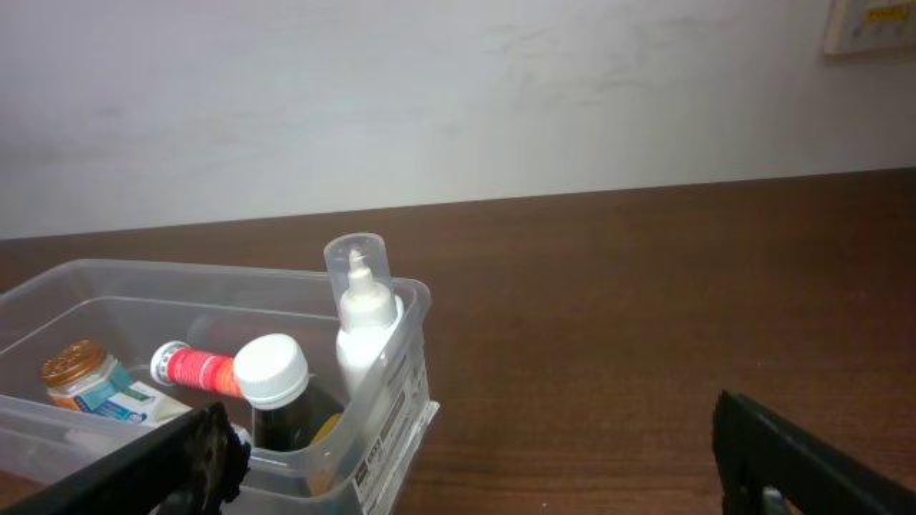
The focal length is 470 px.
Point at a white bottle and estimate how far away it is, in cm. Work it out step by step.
Location: (369, 306)
Edges: (339, 317), (402, 310)
Apparent size = sqrt((402 - 339)^2 + (317 - 310)^2) = 63 px
Actual size: about 3.2 cm
Distance from the camera = focal length * actual size / apparent size = 470 * 3.2 / 63 = 23.9 cm
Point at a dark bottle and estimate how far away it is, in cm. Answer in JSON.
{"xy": [294, 406], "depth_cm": 20.6}
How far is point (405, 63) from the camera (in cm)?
55.1
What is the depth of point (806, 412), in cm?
27.7
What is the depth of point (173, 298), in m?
0.34
